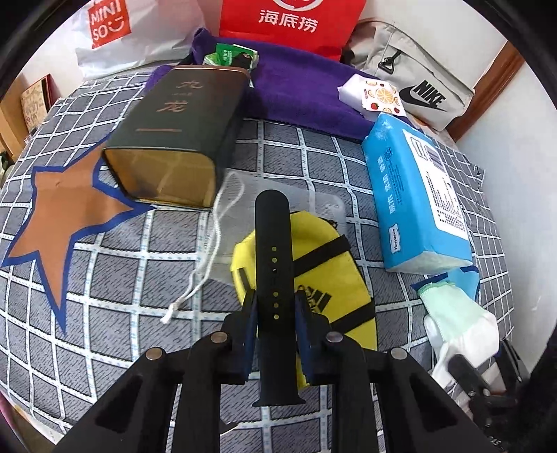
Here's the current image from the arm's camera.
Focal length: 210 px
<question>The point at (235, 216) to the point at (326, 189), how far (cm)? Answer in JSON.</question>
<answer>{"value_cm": 8.3}</answer>
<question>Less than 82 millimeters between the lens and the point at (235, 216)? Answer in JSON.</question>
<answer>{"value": false}</answer>
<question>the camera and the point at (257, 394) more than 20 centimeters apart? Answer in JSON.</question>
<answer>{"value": false}</answer>
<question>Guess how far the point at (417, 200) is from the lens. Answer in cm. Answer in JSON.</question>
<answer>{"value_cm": 13.6}</answer>
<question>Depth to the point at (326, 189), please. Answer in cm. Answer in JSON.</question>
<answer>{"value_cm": 18.1}</answer>
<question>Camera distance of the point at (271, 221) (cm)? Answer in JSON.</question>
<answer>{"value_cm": 12.3}</answer>
